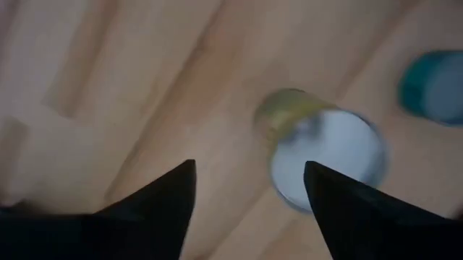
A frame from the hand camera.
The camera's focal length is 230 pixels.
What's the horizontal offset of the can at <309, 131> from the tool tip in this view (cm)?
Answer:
I'd say 3.3 cm right.
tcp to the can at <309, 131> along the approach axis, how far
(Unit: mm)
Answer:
Roughly 28 mm ahead of the tips.
